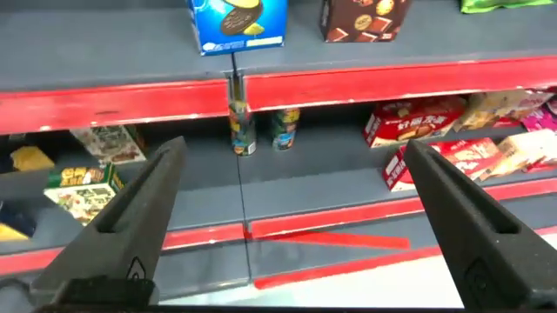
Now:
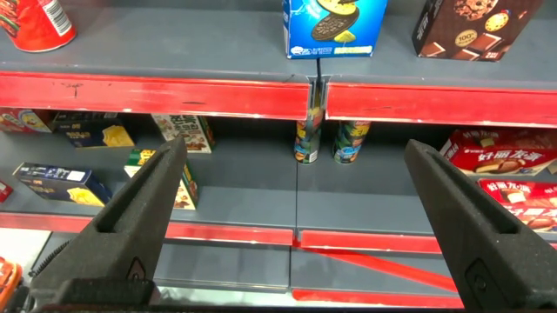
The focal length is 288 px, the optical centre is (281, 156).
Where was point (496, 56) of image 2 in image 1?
[390, 36]
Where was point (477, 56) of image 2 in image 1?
[375, 37]
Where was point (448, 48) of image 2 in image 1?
[350, 32]
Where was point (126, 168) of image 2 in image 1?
[47, 192]
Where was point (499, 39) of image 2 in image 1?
[390, 21]
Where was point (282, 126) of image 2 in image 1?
[217, 122]
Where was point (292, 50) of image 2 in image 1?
[205, 47]
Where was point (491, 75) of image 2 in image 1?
[389, 53]
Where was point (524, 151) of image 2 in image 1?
[432, 116]
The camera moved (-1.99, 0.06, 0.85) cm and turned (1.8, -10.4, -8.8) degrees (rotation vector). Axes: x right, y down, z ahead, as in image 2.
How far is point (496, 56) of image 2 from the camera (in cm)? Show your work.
Same point in image 1: (390, 36)
Lens distortion: small
Without the rotation = (390, 36) rotated by (-1.8, 10.4, 8.8) degrees = (472, 59)
Shift in x = 472 − 496 = -24 px
Pixels from centre = 472 − 281 = 191 px
Depth = (focal length × move right − pixels from centre × move ahead) ÷ shift = (288 × (-1.99) − 191 × 0.85) ÷ (-24) = (-573.12 − 162.35) ÷ (-24) = -735.47 ÷ (-24) = 30.6 cm
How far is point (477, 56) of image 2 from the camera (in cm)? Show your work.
Same point in image 1: (375, 37)
Lens distortion: small
Without the rotation = (375, 37) rotated by (-1.8, 10.4, 8.8) degrees = (454, 59)
Shift in x = 454 − 477 = -23 px
Pixels from centre = 454 − 281 = 173 px
Depth = (focal length × move right − pixels from centre × move ahead) ÷ shift = (288 × (-1.99) − 173 × 0.85) ÷ (-23) = (-573.12 − 147.05) ÷ (-23) = -720.17 ÷ (-23) = 31.3 cm
